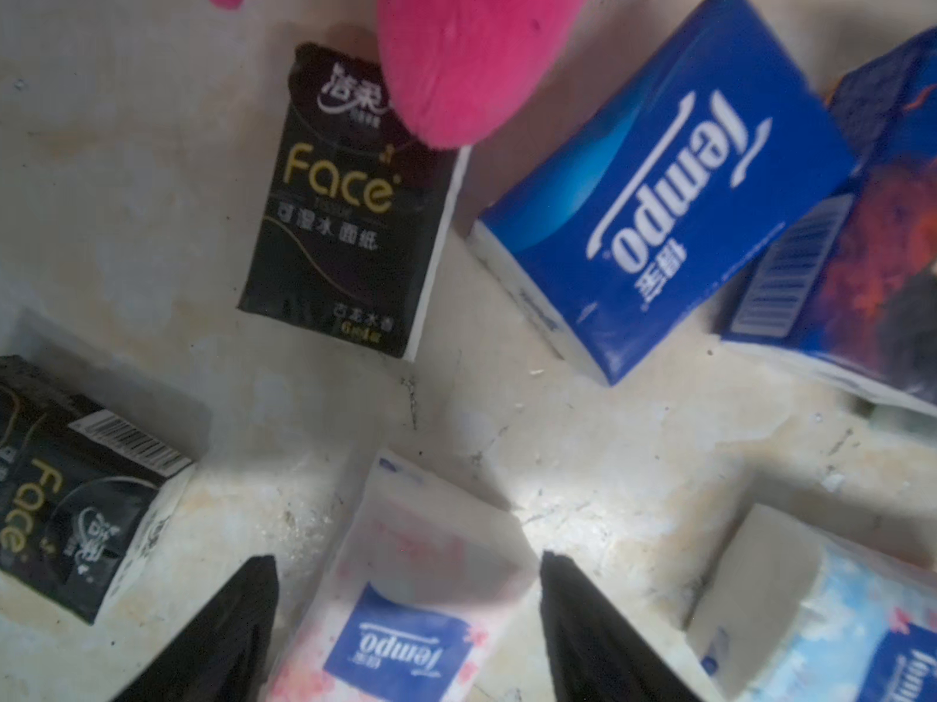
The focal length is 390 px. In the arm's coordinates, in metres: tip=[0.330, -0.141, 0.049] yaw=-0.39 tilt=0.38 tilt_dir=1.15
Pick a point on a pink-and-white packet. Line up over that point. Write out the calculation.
Pink-and-white packet: at (406, 609)
Spot straight below the gripper: (416, 561)
Error right in the image: about -0.003 m
Error up in the image: about -0.012 m
Image right, in the arm's axes = (cos(yaw), sin(yaw)) = (cos(-0.39), sin(-0.39)) = (0.925, -0.380)
Image up, in the arm's axes = (-sin(yaw), cos(yaw)) = (0.380, 0.925)
Move = error right * image right + error up * image up = -0.003 * (0.925, -0.380) + (-0.012) * (0.380, 0.925) = (-0.007, -0.010) m
Goal = tip + move = (0.330, -0.141) + (-0.007, -0.010) = (0.323, -0.151) m
Distance to move = sqrt((-0.007)^2 + (-0.010)^2) = 0.012 m
Lined up already (within 0.02 m)? 0.012 < 0.02, so yes
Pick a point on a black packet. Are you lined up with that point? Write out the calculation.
Black packet: at (353, 212)
Spot straight below the gripper: (416, 561)
Error right in the image: about -0.015 m
Error up in the image: about 0.082 m
Image right, in the arm's axes = (cos(yaw), sin(yaw)) = (cos(-0.39), sin(-0.39)) = (0.925, -0.380)
Image up, in the arm's axes = (-sin(yaw), cos(yaw)) = (0.380, 0.925)
Move = error right * image right + error up * image up = -0.015 * (0.925, -0.380) + 0.082 * (0.380, 0.925) = (0.017, 0.082) m
Goal = tip + move = (0.330, -0.141) + (0.017, 0.082) = (0.347, -0.059) m
Distance to move = sqrt(0.017^2 + 0.082^2) = 0.084 m
Lined up (within 0.02 m)? 0.084 >= 0.02, so no
